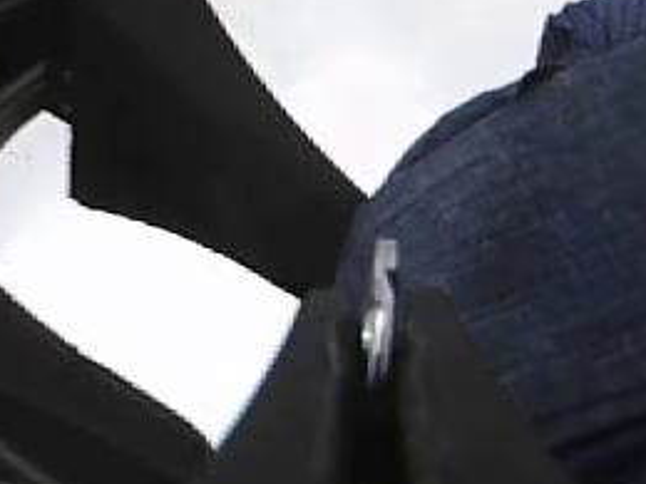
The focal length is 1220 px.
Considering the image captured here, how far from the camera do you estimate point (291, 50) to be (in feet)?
2.12

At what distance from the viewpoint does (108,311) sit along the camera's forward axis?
0.54 metres

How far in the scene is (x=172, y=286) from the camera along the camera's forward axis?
20.85 inches

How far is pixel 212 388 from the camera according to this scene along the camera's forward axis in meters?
0.47

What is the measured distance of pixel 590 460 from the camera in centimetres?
13.1

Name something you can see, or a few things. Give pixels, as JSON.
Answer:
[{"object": "ring", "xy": [376, 289]}]

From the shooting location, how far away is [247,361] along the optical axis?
18.80 inches
